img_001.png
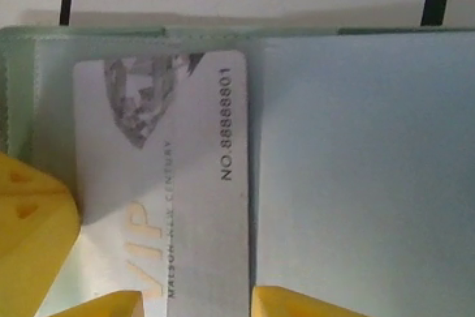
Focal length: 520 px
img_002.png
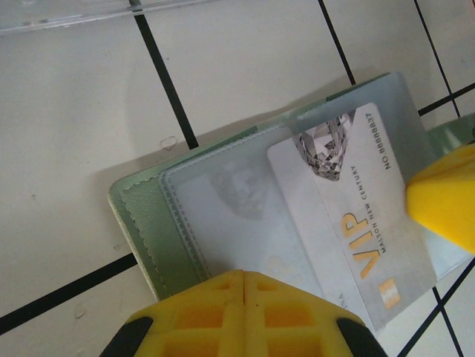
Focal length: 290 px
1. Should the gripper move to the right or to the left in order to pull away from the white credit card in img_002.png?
left
